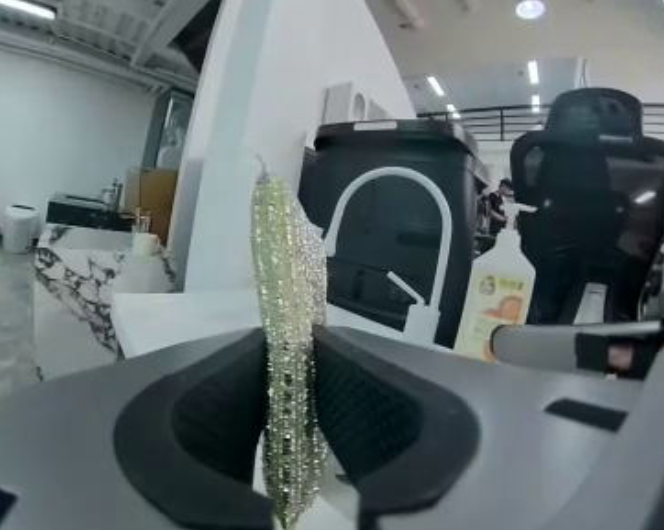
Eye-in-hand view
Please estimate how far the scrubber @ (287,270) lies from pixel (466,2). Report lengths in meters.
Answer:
5.31 metres
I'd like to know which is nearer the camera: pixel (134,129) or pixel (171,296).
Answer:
pixel (171,296)
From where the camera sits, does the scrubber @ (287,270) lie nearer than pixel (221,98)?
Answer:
yes
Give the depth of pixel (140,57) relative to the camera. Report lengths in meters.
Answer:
2.13 metres
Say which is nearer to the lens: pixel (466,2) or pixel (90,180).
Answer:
pixel (90,180)
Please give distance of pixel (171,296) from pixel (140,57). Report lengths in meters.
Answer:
3.42 metres
